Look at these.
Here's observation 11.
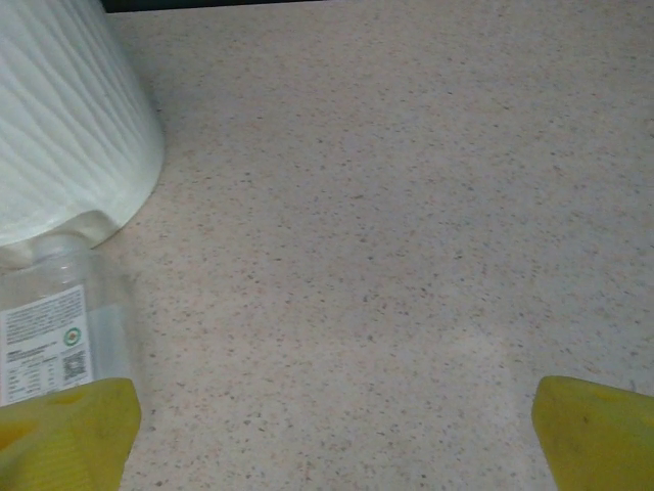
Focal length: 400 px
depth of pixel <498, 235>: 341 millimeters.
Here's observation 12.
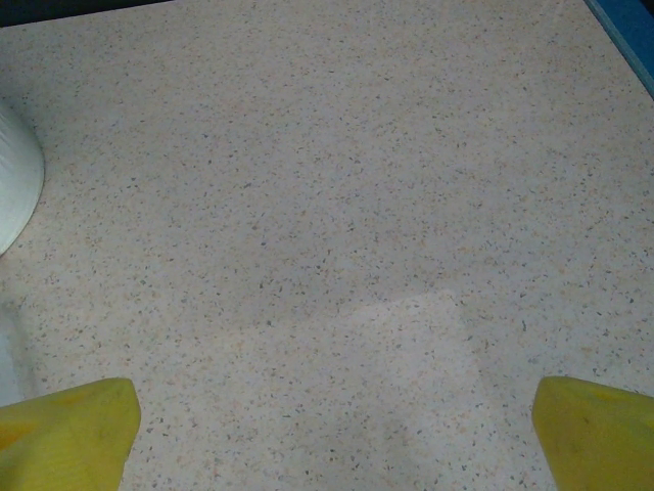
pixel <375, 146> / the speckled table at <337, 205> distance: 71 millimeters.
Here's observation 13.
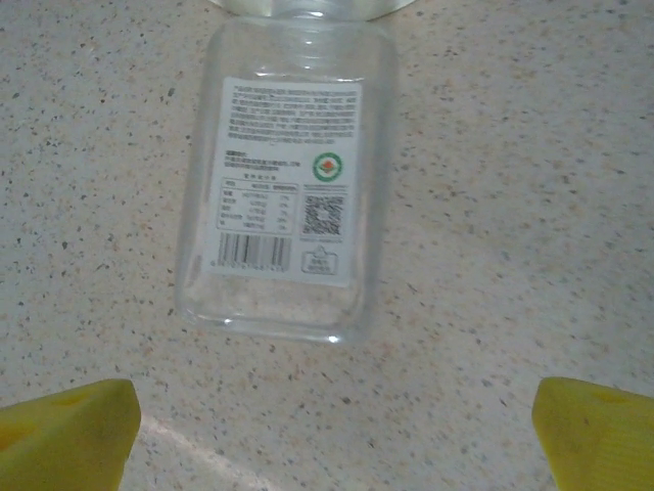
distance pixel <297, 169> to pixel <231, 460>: 150 millimeters.
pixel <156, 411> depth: 208 millimeters.
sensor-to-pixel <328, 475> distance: 199 millimeters.
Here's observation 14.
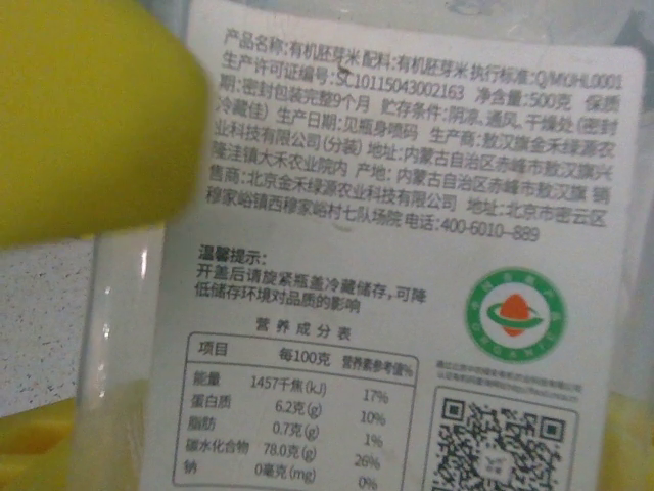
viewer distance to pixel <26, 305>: 358 millimeters.
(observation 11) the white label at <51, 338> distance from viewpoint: 273 millimeters.
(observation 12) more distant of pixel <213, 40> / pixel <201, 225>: Pixel <213, 40>.
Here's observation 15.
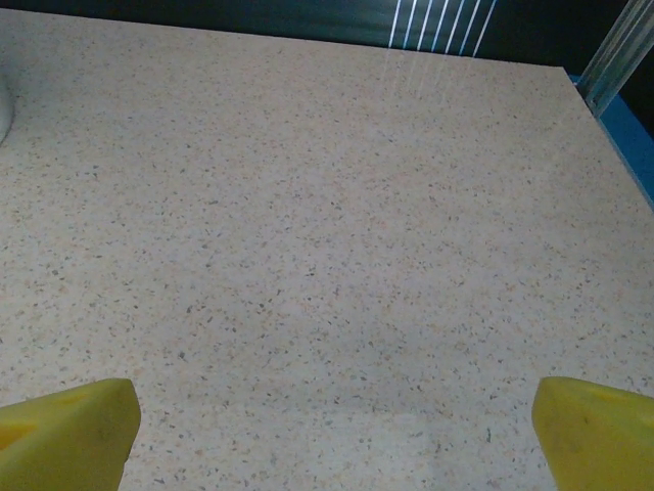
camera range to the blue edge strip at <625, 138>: 474 millimeters.
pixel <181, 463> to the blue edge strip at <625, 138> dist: 564 millimeters.
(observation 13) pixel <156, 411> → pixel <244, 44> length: 187 millimeters.
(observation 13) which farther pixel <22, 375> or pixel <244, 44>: Pixel <22, 375>.
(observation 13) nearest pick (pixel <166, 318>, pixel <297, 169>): Pixel <297, 169>.
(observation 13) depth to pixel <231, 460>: 203 millimeters.
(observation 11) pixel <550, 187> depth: 358 millimeters.
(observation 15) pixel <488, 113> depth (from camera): 436 millimeters.
